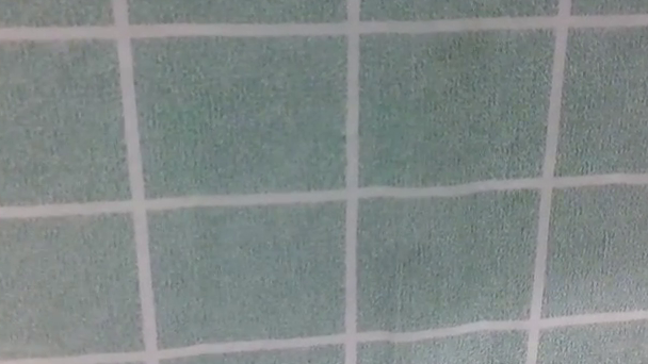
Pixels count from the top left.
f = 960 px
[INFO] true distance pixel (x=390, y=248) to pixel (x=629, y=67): 3 in
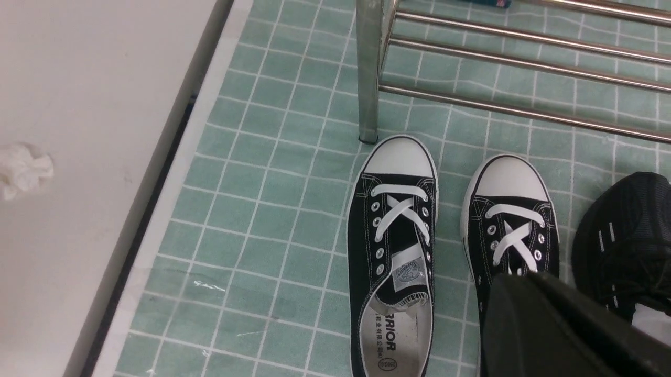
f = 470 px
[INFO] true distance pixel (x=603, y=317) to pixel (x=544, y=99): 22 in
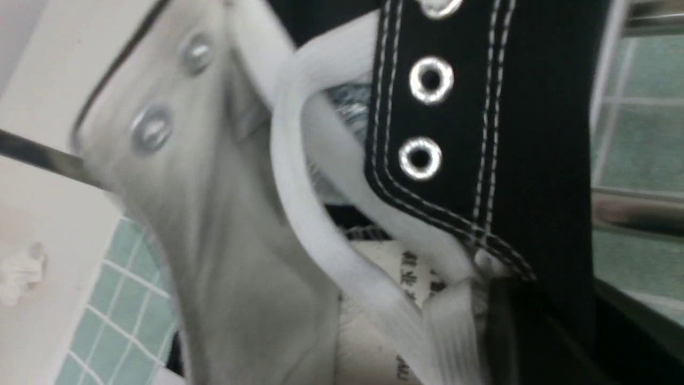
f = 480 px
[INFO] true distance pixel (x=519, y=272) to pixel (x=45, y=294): 22 in
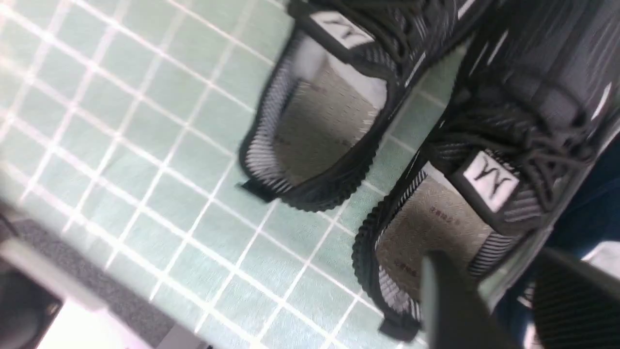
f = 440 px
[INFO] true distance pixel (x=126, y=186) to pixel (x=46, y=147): 3 in
